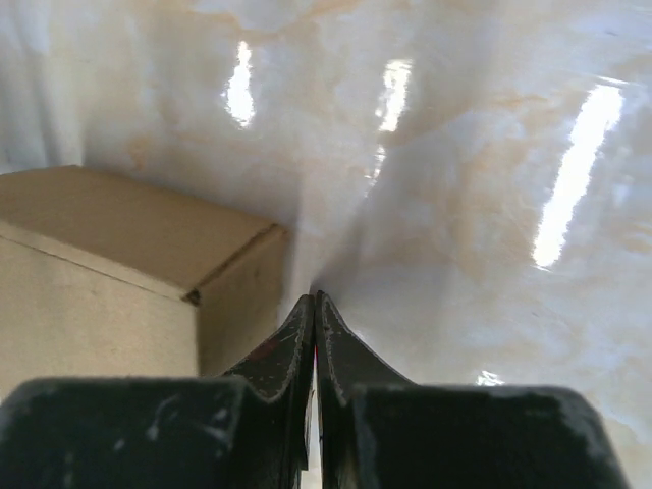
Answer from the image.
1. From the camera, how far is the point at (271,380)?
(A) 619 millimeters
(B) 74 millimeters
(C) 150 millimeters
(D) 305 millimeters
(B) 74 millimeters
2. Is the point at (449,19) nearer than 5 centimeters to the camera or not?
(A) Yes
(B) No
(B) No
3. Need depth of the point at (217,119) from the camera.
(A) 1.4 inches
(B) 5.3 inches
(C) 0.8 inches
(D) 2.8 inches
(B) 5.3 inches
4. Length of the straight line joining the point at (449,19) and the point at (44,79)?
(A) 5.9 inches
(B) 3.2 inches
(A) 5.9 inches
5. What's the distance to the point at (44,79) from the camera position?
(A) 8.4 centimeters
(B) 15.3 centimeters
(B) 15.3 centimeters
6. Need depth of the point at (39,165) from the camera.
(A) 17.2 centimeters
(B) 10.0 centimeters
(A) 17.2 centimeters
